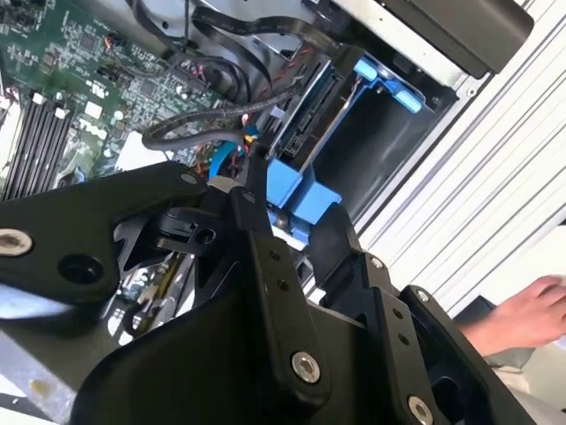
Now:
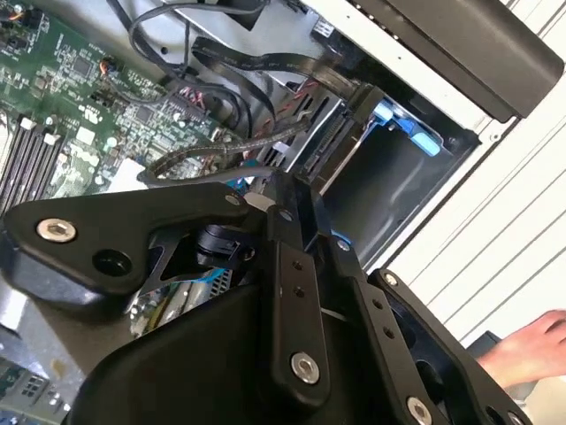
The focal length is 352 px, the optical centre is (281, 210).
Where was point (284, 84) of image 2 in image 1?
[278, 52]
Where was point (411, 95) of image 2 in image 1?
[392, 54]
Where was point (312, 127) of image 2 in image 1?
[305, 91]
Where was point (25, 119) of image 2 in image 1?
[36, 95]
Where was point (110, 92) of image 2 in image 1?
[116, 67]
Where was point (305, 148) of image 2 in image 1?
[298, 110]
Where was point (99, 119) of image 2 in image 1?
[106, 93]
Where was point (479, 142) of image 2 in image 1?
[457, 98]
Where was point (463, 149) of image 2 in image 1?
[444, 106]
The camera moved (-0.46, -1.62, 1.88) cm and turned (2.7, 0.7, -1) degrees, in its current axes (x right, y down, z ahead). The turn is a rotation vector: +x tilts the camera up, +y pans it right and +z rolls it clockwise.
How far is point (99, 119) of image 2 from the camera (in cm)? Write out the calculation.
Same point in image 1: (106, 93)
Lens distortion: small
Without the rotation = (106, 93) rotated by (-2.7, -0.7, 1) degrees = (105, 107)
Parallax in y = 107 − 119 = -12 px
Pixels from centre = 107 − 210 = -103 px
Depth = (focal length × move down − pixels from centre × move ahead) ÷ parallax = (352 × (-1.62) − (-103) × 1.88) ÷ (-12) = (-570.24 − (-193.64)) ÷ (-12) = -376.6 ÷ (-12) = 31.4 cm
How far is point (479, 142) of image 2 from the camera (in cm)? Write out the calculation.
Same point in image 1: (457, 98)
Lens distortion: small
Without the rotation = (457, 98) rotated by (-2.7, -0.7, 1) degrees = (451, 120)
Parallax in x = 451 − 479 = -28 px
Pixels from centre = 451 − 281 = 170 px
Depth = (focal length × move right − pixels from centre × move ahead) ÷ parallax = (352 × (-0.46) − 170 × 1.88) ÷ (-28) = (-161.92 − 319.6) ÷ (-28) = -481.52 ÷ (-28) = 17.2 cm
